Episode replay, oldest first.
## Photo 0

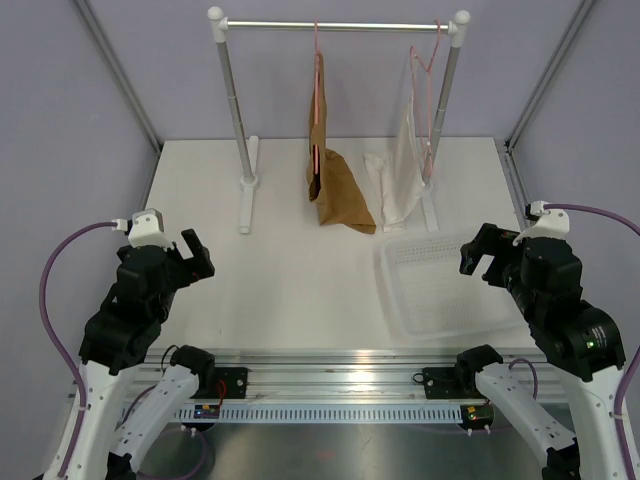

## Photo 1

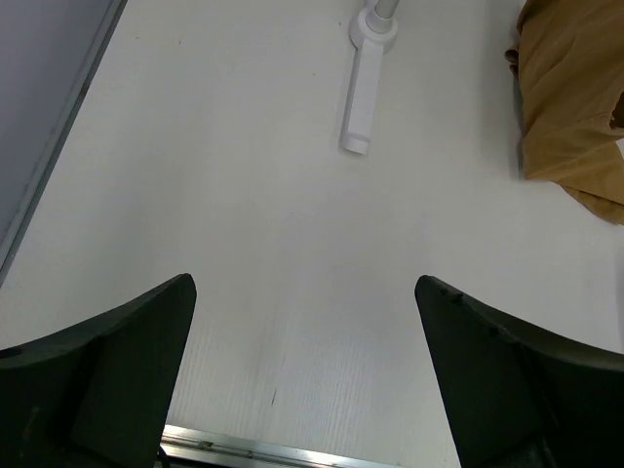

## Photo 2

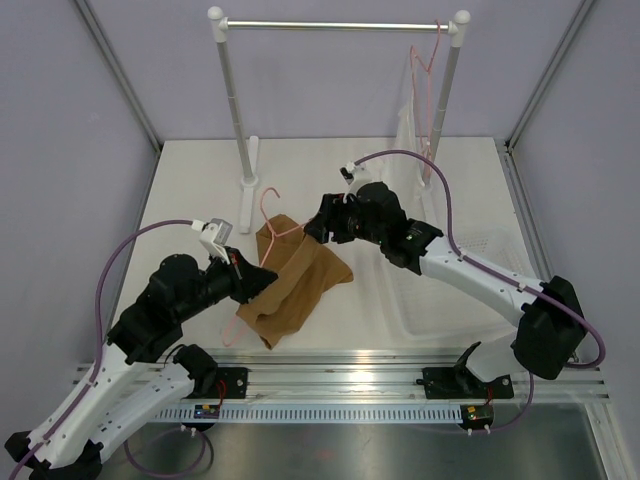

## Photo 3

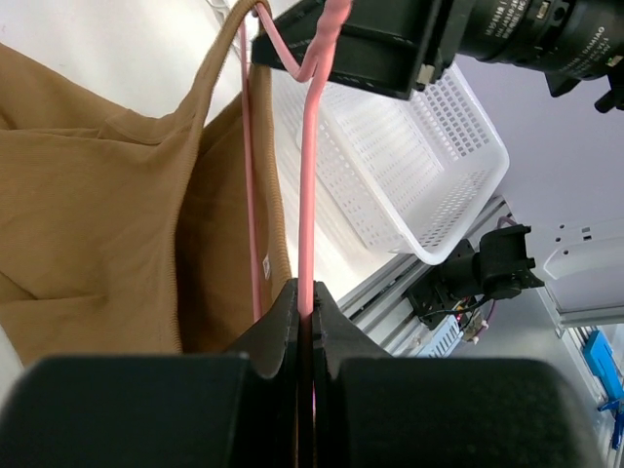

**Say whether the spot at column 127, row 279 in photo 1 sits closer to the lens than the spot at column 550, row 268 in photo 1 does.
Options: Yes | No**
Yes

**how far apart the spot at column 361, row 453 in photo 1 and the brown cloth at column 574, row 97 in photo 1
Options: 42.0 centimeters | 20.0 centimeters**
42.0 centimeters

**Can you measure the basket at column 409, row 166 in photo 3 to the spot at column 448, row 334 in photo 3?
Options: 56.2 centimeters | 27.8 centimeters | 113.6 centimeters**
27.8 centimeters

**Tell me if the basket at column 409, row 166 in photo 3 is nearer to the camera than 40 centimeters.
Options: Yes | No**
No

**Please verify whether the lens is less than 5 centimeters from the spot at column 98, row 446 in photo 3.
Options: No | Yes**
Yes

